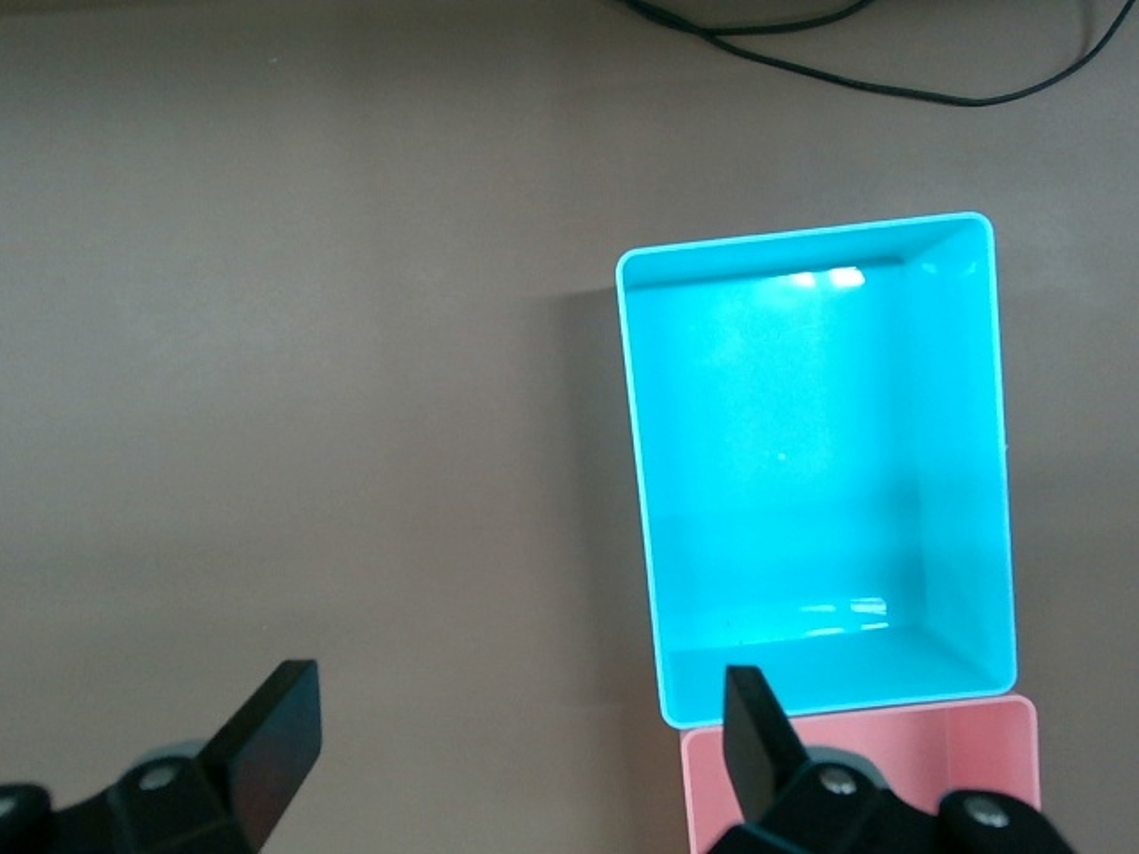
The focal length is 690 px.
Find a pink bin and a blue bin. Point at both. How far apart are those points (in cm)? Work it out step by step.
Pink bin: at (935, 748), depth: about 55.8 cm
Blue bin: at (812, 372), depth: about 53.4 cm
Offset in the image plane: about 32.4 cm
Depth offset = 55.8 - 53.4 = 2.4 cm
Distance = sqrt(offset in the image plane^2 + depth offset^2) = sqrt(32.4^2 + 2.4^2) = 32.5 cm
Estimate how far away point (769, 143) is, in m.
0.527
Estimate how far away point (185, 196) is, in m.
0.533
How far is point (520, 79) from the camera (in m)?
0.524
